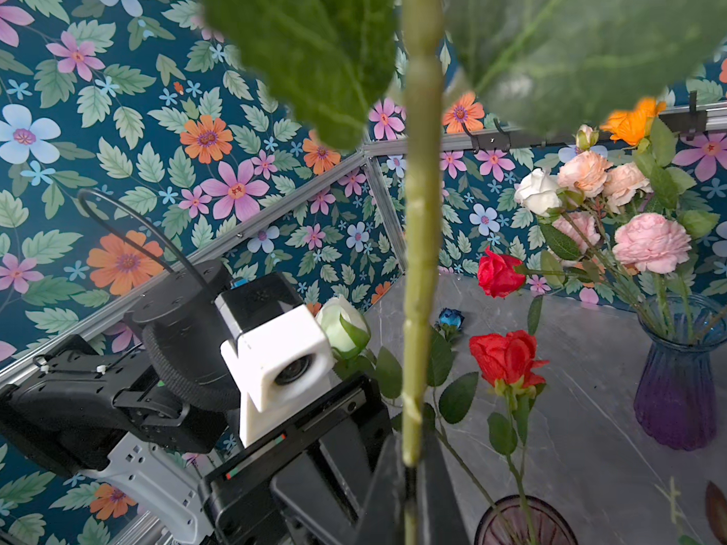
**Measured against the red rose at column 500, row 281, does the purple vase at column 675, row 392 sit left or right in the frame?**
right

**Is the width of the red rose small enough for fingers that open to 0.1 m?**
Yes

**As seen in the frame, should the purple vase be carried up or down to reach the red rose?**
up

